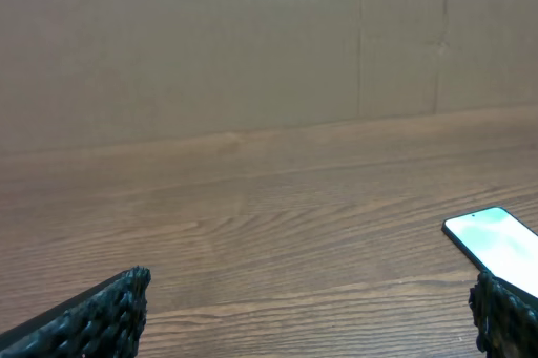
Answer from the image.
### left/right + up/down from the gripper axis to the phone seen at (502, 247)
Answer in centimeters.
Right: 17.8 cm and down: 13.6 cm.

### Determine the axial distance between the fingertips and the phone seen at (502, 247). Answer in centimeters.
18.8 cm.

